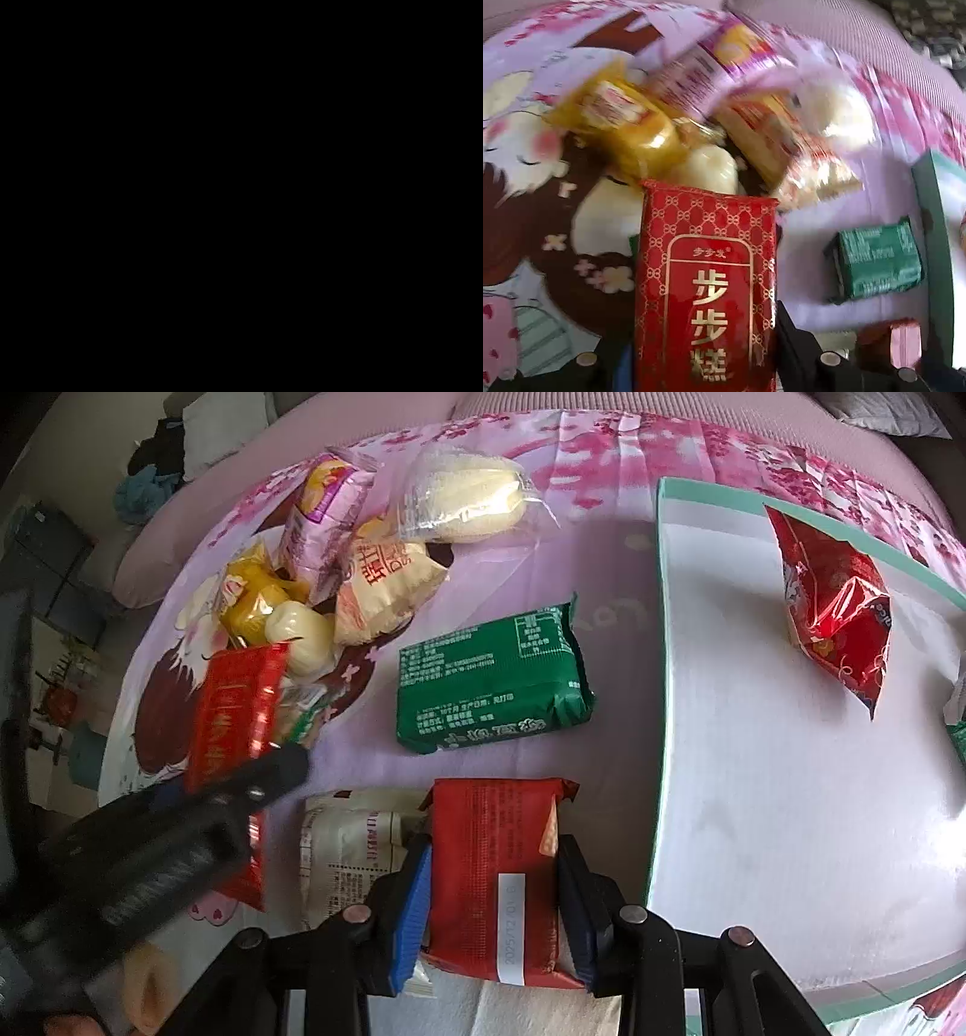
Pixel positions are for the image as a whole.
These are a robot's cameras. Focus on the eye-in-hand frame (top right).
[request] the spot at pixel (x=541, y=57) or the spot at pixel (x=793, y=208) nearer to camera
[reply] the spot at pixel (x=793, y=208)
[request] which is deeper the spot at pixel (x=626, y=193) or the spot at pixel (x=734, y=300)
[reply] the spot at pixel (x=626, y=193)
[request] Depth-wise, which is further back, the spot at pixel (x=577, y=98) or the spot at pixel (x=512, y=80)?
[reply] the spot at pixel (x=512, y=80)
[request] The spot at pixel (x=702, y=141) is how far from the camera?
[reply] roughly 16.0 centimetres
